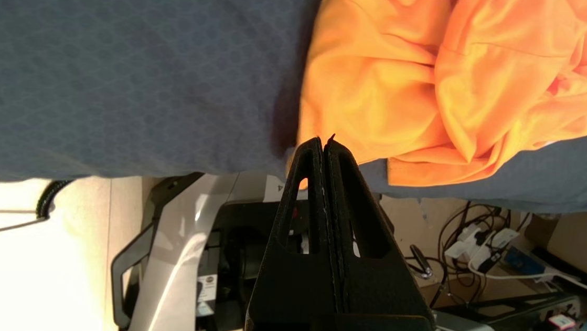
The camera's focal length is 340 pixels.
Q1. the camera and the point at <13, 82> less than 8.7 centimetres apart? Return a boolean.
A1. False

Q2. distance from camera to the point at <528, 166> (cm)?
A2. 33.3 centimetres

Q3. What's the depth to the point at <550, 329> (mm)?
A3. 512 millimetres

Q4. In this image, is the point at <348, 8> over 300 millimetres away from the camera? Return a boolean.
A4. False

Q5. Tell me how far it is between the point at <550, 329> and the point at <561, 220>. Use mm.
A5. 970 millimetres

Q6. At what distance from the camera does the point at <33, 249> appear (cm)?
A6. 68.1 centimetres

